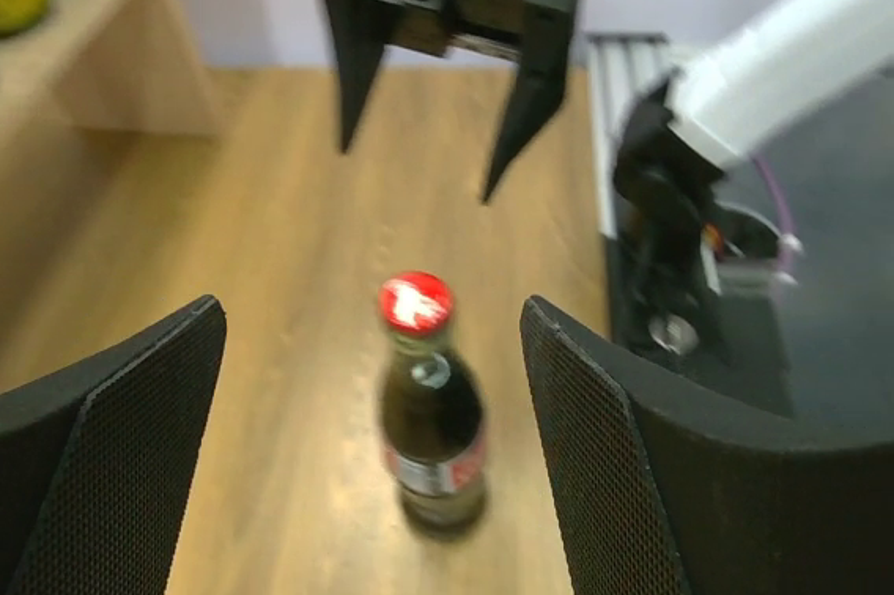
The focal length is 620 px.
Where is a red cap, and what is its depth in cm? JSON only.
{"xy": [416, 299], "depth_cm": 23.4}
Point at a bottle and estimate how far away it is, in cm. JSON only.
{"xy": [430, 402], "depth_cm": 27.0}
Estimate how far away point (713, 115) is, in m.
0.38
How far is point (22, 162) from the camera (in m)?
0.70
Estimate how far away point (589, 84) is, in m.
0.68
